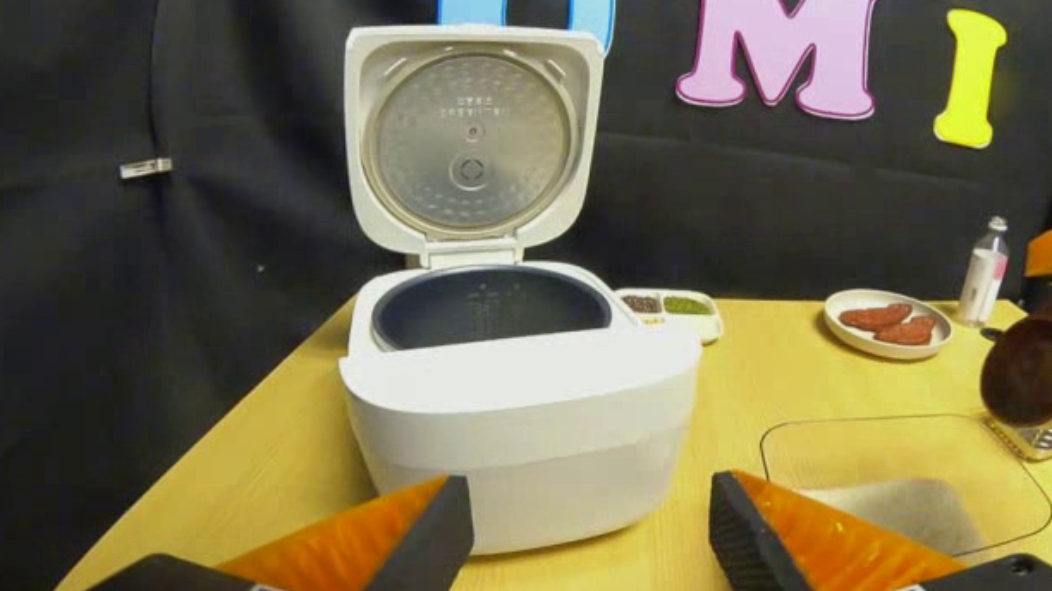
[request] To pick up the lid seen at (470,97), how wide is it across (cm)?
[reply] 23.8
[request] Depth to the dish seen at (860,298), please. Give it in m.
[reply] 0.808
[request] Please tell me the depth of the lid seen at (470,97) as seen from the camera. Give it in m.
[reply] 0.486
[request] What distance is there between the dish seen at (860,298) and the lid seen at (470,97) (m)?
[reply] 0.691
